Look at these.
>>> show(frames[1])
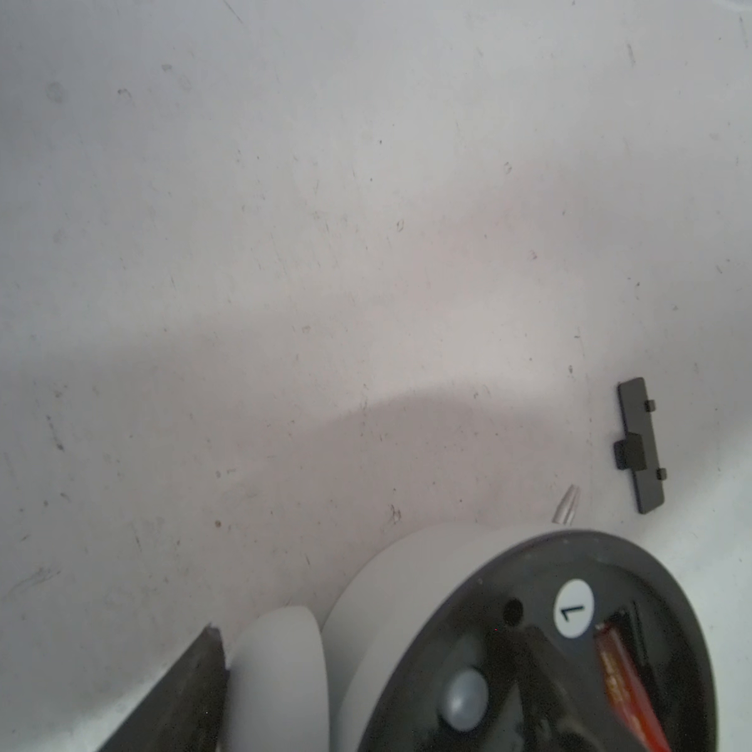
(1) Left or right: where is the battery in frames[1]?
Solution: right
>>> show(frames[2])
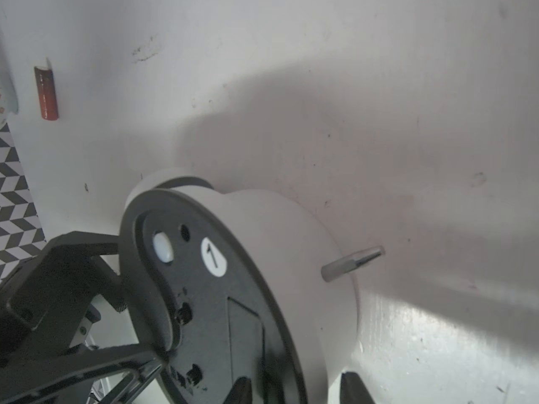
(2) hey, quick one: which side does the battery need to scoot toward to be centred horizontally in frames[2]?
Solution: right
